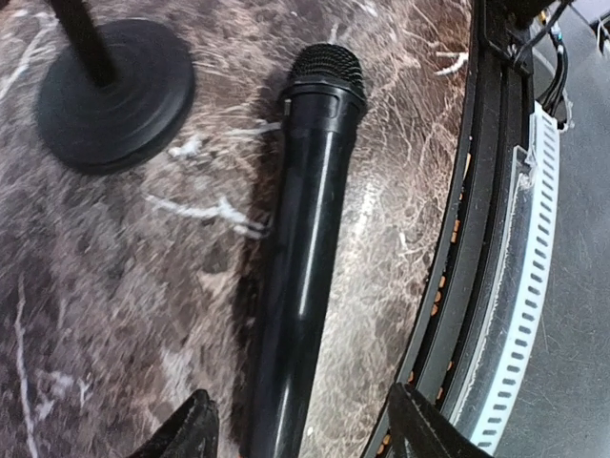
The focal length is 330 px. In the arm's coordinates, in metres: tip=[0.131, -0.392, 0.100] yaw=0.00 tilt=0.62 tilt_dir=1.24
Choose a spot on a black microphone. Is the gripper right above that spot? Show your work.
Black microphone: at (325, 100)
Going straight down, the gripper lands at: (276, 363)
Error right in the picture ≈ 0.022 m
Error up in the picture ≈ 0.126 m
Picture right, in the arm's axes = (cos(yaw), sin(yaw)) = (cos(0.00), sin(0.00)) = (1.000, 0.000)
Picture up, in the arm's axes = (-sin(yaw), cos(yaw)) = (0.000, 1.000)
Move = error right × picture right + error up × picture up = 0.022 × (1.000, 0.000) + 0.126 × (0.000, 1.000) = (0.022, 0.126) m
New position = tip + move = (0.131, -0.392) + (0.022, 0.126) = (0.153, -0.266) m
Distance to move = √(0.022² + 0.126²) = 0.128 m
Lined up (within 0.02 m)? 0.128 ≥ 0.02, so no
